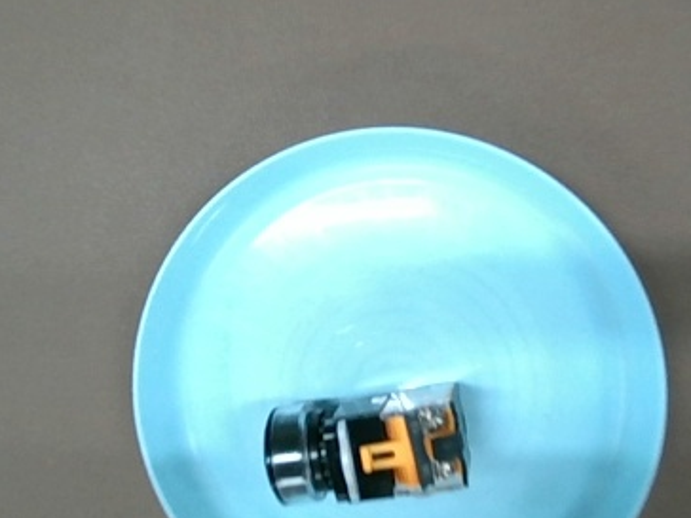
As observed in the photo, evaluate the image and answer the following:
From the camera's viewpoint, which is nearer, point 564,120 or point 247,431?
point 564,120

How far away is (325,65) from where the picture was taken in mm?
270

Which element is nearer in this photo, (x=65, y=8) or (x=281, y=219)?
(x=281, y=219)

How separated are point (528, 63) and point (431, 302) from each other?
0.090 m

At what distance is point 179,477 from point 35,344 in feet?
0.258

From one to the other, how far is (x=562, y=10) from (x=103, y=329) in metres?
0.204

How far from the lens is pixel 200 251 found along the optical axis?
0.869 feet

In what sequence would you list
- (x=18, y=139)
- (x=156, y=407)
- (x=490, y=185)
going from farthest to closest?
1. (x=18, y=139)
2. (x=156, y=407)
3. (x=490, y=185)

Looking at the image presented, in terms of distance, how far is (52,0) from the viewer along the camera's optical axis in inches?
11.32

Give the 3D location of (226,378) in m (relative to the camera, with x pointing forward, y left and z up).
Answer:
(0.274, 0.043, -0.045)

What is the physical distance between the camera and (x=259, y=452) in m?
0.275

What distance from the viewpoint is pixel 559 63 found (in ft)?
0.836

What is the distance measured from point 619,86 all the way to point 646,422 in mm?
115

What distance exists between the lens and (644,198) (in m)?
0.251

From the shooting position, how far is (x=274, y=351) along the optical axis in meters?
0.272

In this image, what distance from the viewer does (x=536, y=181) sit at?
240mm

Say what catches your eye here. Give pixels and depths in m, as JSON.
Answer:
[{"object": "round pale-blue plate", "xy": [559, 241], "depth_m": 0.246}, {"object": "tiny black orange-centred switch", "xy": [369, 450], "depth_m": 0.236}]

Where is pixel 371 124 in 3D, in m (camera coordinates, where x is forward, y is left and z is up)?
(0.268, -0.010, 0.048)
